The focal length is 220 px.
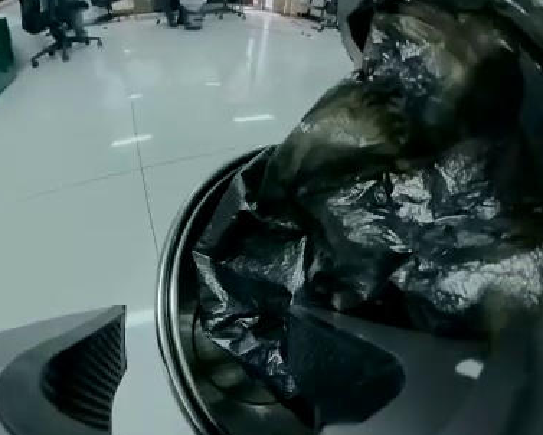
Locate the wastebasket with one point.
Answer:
(169, 321)

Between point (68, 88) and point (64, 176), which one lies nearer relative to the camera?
point (64, 176)

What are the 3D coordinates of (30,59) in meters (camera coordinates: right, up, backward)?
(-1.846, 1.340, -0.798)

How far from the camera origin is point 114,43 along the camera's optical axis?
1.247 metres

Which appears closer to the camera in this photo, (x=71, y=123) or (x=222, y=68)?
(x=71, y=123)

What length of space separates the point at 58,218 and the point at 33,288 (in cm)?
18.4

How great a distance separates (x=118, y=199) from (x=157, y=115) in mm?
409

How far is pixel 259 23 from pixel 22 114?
2976 millimetres

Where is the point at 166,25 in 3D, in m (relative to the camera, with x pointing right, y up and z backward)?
(-1.070, 2.295, -1.813)

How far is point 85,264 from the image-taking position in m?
0.330

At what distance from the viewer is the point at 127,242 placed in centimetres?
38.5

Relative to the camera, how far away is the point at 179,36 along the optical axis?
57.88 inches

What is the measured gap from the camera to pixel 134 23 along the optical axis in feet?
6.241

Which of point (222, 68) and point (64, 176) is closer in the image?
point (64, 176)

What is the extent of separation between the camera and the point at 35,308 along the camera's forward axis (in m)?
0.243

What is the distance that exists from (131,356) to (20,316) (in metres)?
0.256

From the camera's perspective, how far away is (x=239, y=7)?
2.712 m

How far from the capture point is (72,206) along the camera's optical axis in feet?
1.266
